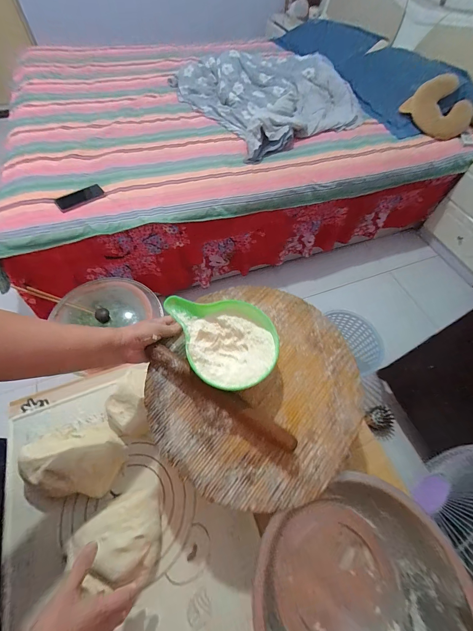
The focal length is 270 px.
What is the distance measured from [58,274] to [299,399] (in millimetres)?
1008

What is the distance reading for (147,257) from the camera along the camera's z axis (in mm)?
1095

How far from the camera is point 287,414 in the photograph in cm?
45.3

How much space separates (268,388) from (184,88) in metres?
1.564

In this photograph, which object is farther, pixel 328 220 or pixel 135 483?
pixel 328 220

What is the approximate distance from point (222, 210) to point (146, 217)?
286mm

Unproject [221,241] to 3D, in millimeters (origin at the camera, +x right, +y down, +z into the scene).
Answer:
(-66, -317, 1149)

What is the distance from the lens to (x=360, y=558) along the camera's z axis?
48.6 cm

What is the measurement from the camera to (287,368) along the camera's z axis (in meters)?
0.485

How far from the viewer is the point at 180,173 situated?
105.3 centimetres

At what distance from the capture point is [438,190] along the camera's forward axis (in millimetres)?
1412

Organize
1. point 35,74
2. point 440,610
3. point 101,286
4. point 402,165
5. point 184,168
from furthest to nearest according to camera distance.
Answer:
1. point 35,74
2. point 402,165
3. point 184,168
4. point 101,286
5. point 440,610

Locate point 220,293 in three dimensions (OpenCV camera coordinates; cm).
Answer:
(-3.2, -4.6, 54.4)

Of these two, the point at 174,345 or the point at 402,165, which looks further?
the point at 402,165

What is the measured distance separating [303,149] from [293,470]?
4.021 feet

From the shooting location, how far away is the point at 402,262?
154.9 cm

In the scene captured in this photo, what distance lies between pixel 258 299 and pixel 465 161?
142.3cm

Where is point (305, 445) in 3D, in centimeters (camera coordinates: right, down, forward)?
(10.7, 20.1, 43.4)

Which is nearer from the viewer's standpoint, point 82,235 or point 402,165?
point 82,235

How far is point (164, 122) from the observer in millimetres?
1258

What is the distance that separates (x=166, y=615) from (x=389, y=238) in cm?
182.1

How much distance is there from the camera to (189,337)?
17.29 inches

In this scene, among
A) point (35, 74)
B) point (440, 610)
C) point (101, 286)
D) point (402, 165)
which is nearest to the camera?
point (440, 610)
